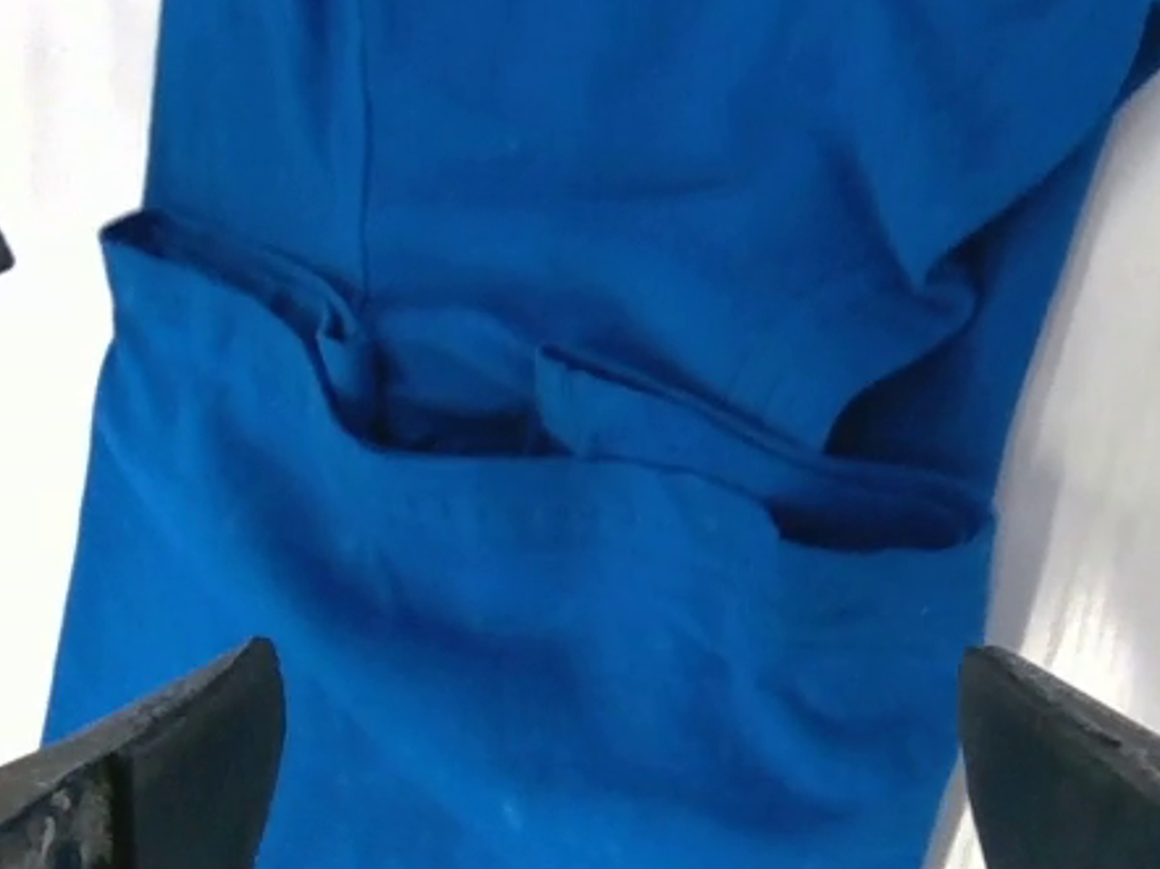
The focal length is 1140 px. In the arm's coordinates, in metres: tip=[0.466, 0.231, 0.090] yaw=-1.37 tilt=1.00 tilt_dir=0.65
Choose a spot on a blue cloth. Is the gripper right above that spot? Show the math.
Blue cloth: at (589, 250)
Going straight down, the gripper lands at: (829, 626)
Gap right in the picture ≈ -0.053 m
Gap up in the picture ≈ 0.073 m
Picture right, in the arm's axes = (cos(yaw), sin(yaw)) = (cos(-1.37), sin(-1.37)) = (0.199, -0.980)
Picture up, in the arm's axes = (-sin(yaw), cos(yaw)) = (0.980, 0.199)
Move = gap right · picture right + gap up · picture up = -0.053 · (0.199, -0.980) + 0.073 · (0.980, 0.199) = (0.061, 0.066) m
Goal = tip + move = (0.466, 0.231) + (0.061, 0.066) = (0.527, 0.297) m
Distance to move = √(0.061² + 0.066²) = 0.090 m
Lined up (within 0.02 m)? 0.090 ≥ 0.02, so no
